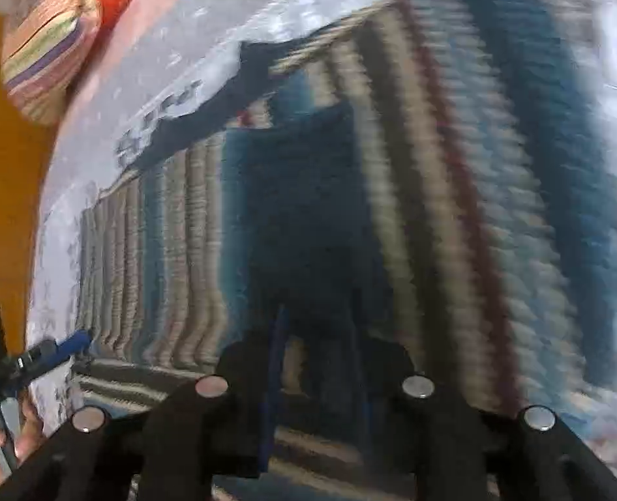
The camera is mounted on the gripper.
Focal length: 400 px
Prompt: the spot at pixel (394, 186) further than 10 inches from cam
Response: no

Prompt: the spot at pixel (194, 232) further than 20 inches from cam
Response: no

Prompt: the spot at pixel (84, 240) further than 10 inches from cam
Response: yes

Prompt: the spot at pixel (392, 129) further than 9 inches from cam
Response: no

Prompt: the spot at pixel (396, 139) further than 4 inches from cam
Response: yes

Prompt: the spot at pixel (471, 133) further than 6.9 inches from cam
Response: no

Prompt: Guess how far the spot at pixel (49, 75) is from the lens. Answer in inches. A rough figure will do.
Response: 25 inches

